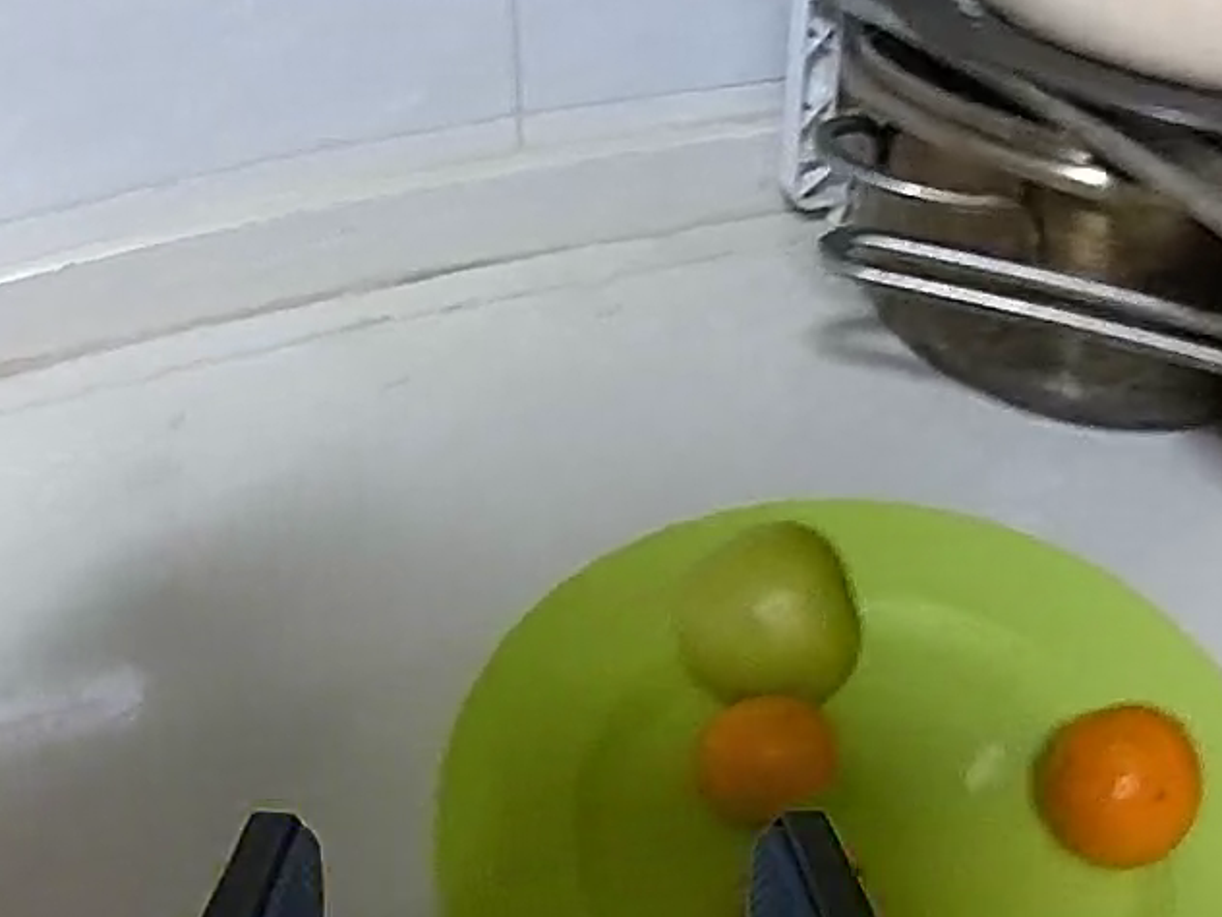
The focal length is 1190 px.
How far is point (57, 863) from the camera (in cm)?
29.0
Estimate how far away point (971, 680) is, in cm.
32.1
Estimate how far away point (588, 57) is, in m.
0.490
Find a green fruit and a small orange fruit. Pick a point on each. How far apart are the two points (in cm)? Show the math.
Green fruit: pixel (770, 618), depth ≈ 28.9 cm
Small orange fruit: pixel (1114, 774), depth ≈ 25.3 cm
Difference in the image plane ≈ 8.6 cm
Depth difference = 28.9 - 25.3 = 3.6 cm
Straight-line distance = sqrt(difference in the image plane^2 + depth difference^2) = sqrt(8.6^2 + 3.6^2) = 9.3 cm
